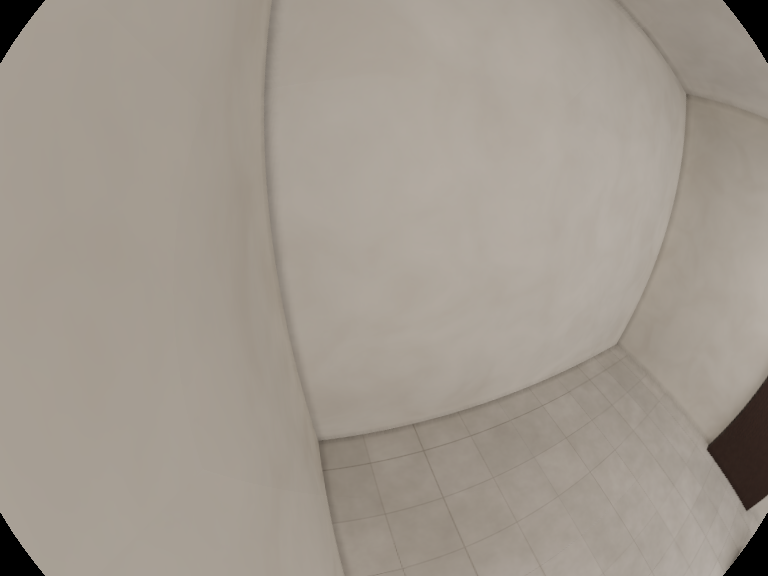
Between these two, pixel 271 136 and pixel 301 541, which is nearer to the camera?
pixel 301 541

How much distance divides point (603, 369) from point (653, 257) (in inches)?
45.34

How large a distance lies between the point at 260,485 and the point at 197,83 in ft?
1.697

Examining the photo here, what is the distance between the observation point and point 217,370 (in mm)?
255

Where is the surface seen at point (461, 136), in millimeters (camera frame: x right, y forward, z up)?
(247, 737, 483)

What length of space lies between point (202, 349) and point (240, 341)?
141 mm

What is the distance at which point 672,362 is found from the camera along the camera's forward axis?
1.396m

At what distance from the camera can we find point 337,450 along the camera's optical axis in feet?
4.380

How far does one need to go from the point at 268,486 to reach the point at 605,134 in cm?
173.2

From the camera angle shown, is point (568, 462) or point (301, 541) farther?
point (568, 462)

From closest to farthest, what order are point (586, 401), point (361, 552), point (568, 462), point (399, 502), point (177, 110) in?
point (177, 110) < point (361, 552) < point (399, 502) < point (568, 462) < point (586, 401)

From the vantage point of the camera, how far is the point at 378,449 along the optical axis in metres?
1.359

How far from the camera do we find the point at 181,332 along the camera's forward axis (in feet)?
0.612

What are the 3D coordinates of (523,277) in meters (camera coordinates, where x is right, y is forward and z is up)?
(0.644, 1.123, 0.048)

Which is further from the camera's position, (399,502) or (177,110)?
(399,502)

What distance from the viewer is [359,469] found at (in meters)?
1.239

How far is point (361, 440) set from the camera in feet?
4.613

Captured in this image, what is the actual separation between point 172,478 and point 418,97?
35.84 inches

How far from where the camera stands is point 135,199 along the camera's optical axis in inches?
4.76

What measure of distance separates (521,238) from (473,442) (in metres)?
1.214

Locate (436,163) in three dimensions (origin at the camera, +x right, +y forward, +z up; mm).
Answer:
(164, 767, 390)

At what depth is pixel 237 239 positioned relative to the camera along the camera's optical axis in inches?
15.41

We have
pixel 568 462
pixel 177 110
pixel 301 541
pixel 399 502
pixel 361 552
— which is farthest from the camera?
pixel 568 462
